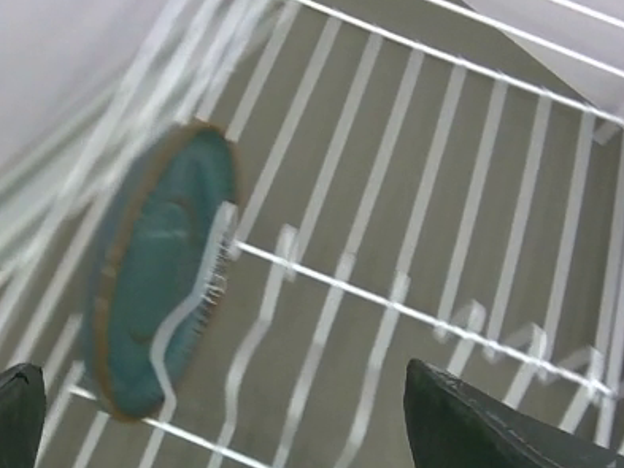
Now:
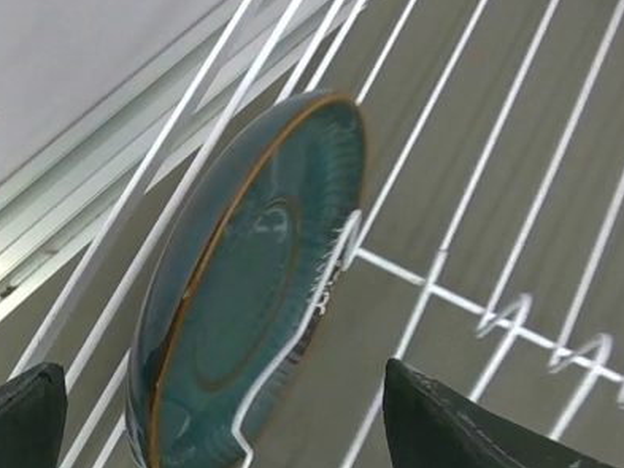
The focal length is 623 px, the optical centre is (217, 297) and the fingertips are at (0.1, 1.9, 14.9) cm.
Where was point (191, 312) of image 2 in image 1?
[119, 287]
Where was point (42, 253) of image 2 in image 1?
out of view
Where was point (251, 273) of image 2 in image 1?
[159, 248]
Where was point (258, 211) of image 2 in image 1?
[158, 204]
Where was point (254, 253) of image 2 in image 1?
[161, 239]
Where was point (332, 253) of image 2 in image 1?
[215, 232]
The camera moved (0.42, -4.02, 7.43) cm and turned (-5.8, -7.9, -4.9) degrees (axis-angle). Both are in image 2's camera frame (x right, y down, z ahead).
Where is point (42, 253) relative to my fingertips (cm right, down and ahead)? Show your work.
Same point in image 1: out of view, so can't triangulate
Estimated depth ≈ 28.7 cm
Right of the camera = (x − centre x) × depth ÷ focal length = (42 − 217) × 28.7 ÷ 623 = -8.1 cm
Down from the camera = (y − centre y) × depth ÷ focal length = (253 − 297) × 28.7 ÷ 623 = -2.0 cm
Offset = (right, down, depth) − fingertips = (-8.1, -2.0, 28.7) − (0.1, 1.9, 14.9) = (-8.2, -3.9, 13.8) cm
Between the fingers? no
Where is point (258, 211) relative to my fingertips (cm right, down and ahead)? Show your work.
Same point in image 1: (158, 204)
Lens distortion: small
With the camera's turn undone = (158, 204) rotated by (5.8, 7.9, 4.9) degrees = (255, 138)
Parallax in y = 138 − 211 = -73 px
Pixels from centre = 138 − 297 = -159 px
Depth = (focal length × move down − pixels from centre × move ahead) ÷ parallax = (623 × (-4.02) − (-159) × 7.43) ÷ (-73) = (-2504.46 − (-1181.37)) ÷ (-73) = -1323.09 ÷ (-73) = 18.1 cm
Right of the camera = (x − centre x) × depth ÷ focal length = (258 − 217) × 18.1 ÷ 623 = 1.2 cm
Down from the camera = (y − centre y) × depth ÷ focal length = (211 − 297) × 18.1 ÷ 623 = -2.5 cm
Offset = (right, down, depth) − fingertips = (1.2, -2.5, 18.1) − (0.1, 1.9, 14.9) = (1.1, -4.4, 3.2) cm
Between the fingers? no
